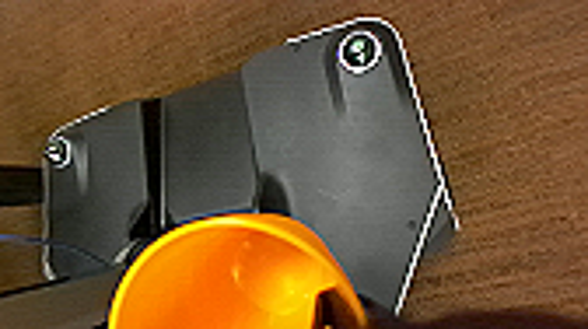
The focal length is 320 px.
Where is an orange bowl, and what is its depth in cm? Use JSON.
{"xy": [236, 274], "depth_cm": 17.0}
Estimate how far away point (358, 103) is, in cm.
41.9
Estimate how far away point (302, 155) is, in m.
0.433
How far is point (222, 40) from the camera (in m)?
0.727
